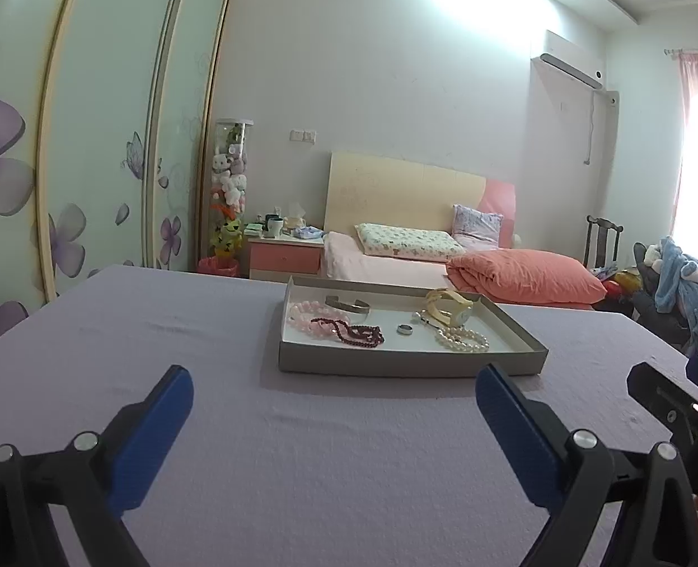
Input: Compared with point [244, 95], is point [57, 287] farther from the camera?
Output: no
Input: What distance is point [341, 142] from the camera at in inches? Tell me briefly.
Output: Roughly 88.5 in from the viewpoint.
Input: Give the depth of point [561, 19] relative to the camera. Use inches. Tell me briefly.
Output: 80.6 in, roughly.
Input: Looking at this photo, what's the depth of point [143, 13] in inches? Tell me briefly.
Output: Roughly 34.0 in from the viewpoint.
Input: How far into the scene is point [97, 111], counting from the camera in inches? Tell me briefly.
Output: Point [97, 111] sits about 32.1 in away.
